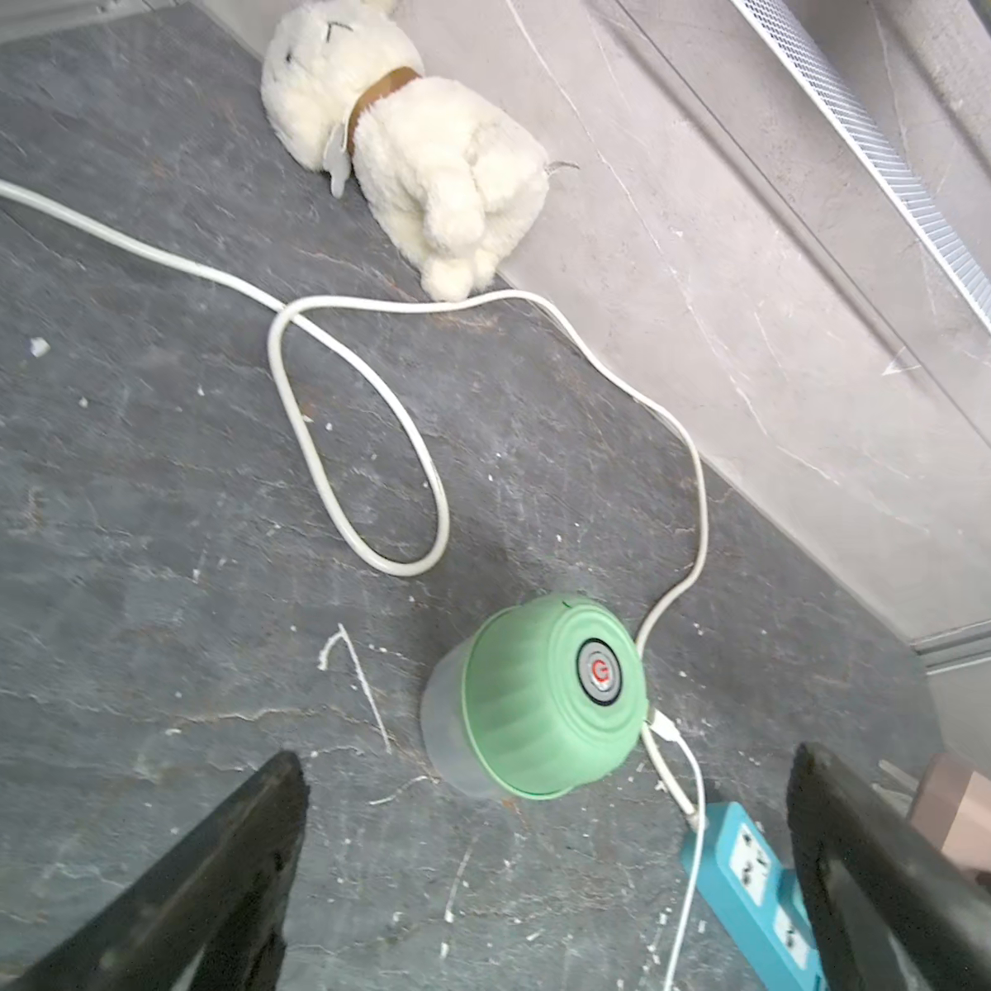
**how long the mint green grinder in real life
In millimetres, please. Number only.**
123

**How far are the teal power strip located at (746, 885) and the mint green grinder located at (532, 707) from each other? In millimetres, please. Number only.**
248

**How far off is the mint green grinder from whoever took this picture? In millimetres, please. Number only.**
248

